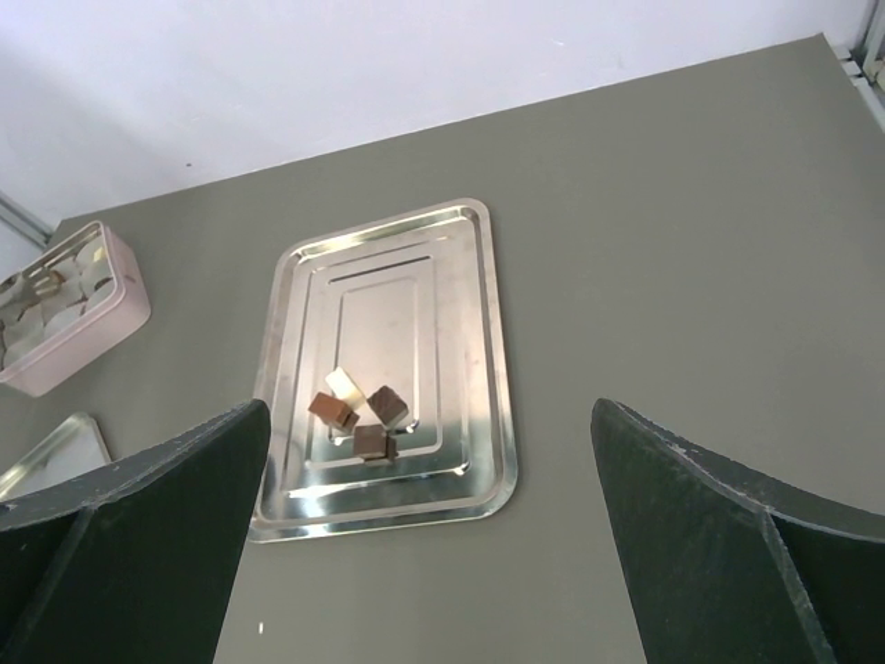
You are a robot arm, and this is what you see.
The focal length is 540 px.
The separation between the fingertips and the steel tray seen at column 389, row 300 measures 42.8 centimeters.
